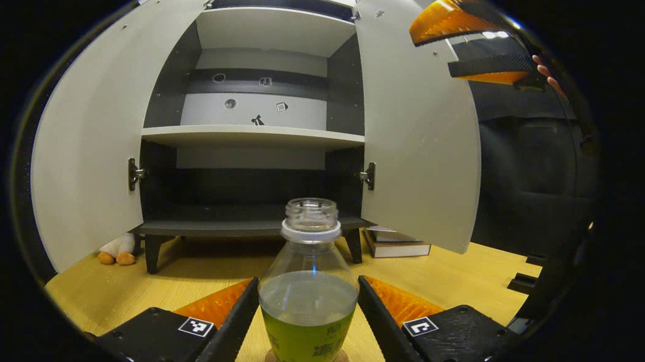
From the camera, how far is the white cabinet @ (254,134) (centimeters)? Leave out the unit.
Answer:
33.8
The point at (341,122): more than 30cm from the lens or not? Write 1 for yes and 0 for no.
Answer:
1
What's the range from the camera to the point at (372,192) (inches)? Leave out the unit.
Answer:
14.8
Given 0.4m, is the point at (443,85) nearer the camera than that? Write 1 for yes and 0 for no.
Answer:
1
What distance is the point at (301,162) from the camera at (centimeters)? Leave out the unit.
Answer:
59.1
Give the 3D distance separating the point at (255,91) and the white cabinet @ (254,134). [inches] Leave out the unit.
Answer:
12.8
